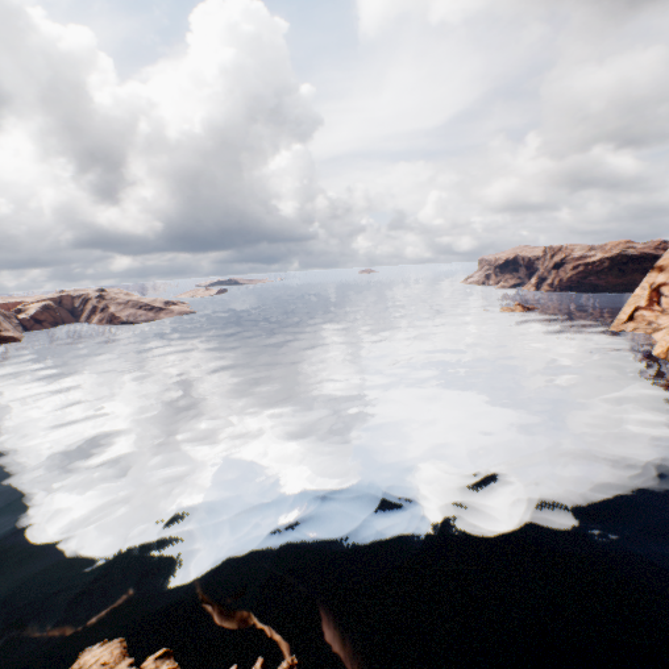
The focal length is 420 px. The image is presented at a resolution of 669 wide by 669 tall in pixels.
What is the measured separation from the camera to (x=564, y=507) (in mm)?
27157

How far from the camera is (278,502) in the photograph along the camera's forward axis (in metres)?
29.6

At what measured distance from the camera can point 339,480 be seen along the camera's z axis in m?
32.1

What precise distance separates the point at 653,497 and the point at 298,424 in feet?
96.3

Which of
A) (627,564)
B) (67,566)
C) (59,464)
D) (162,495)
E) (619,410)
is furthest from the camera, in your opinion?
(619,410)

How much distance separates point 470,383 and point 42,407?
54916 millimetres

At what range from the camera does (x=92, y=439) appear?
42.7 m

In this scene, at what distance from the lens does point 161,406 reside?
51.5 meters

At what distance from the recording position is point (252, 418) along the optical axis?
4579 centimetres

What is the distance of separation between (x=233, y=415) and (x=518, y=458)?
95.9 feet

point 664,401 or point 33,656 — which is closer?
point 33,656

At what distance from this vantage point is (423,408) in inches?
1796

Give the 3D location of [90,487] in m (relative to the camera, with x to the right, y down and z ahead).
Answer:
(-19.54, 12.33, 33.09)

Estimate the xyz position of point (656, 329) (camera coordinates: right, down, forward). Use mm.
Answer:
(54951, -584, 72706)

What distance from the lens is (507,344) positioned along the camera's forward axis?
238ft

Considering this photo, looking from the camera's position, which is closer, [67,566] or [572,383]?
[67,566]

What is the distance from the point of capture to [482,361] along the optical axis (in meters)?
62.8

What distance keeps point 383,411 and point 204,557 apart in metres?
25.3

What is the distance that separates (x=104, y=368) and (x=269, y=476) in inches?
2120

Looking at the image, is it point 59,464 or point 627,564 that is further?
point 59,464

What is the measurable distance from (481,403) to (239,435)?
26.0m

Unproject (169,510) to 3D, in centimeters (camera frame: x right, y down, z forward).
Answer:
(-1175, 1252, 2938)

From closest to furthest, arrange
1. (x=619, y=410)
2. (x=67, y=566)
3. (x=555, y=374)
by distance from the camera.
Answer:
(x=67, y=566), (x=619, y=410), (x=555, y=374)
